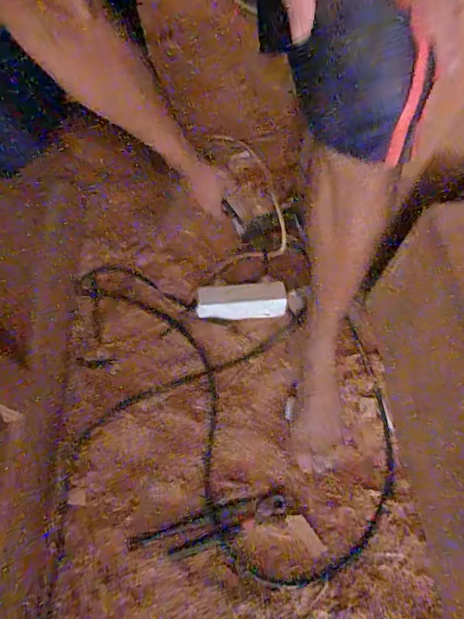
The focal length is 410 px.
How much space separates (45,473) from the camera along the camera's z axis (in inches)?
22.43

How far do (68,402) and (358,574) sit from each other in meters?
0.487

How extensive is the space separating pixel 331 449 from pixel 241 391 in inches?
6.62

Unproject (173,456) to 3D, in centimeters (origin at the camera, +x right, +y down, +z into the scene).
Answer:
(-9.2, 23.2, 64.4)

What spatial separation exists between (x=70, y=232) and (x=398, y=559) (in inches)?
27.60

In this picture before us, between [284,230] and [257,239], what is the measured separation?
0.170 ft

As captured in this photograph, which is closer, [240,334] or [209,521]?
[209,521]

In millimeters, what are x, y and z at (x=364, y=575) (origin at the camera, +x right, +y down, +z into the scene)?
(183, 366, 560)

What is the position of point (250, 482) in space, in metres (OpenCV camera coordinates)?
(0.028, 0.259, 0.613)

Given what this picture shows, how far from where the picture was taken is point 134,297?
731 mm

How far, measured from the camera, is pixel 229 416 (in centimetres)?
66.5

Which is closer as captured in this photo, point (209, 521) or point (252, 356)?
point (209, 521)

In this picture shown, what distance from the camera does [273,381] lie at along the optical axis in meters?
0.689

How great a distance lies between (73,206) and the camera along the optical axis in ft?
2.242

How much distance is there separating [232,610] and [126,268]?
543mm

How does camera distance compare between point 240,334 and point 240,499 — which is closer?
point 240,499

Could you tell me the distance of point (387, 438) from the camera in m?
0.630

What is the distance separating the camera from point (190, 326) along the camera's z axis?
72.2 cm

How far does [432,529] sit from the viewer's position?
1.871 ft

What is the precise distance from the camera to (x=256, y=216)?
0.750 metres

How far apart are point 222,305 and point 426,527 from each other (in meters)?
0.460
